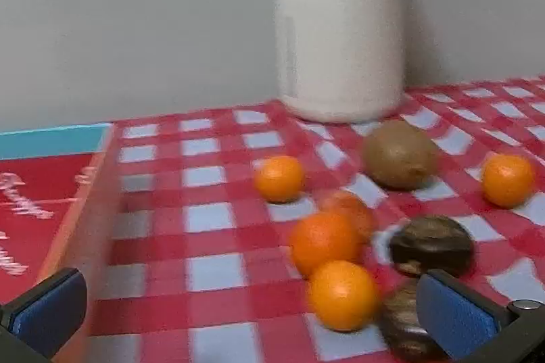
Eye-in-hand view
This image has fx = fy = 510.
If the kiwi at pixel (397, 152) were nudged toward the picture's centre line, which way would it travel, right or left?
Left
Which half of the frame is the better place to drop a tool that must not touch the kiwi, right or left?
Left
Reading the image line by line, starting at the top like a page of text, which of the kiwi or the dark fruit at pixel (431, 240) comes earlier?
The kiwi
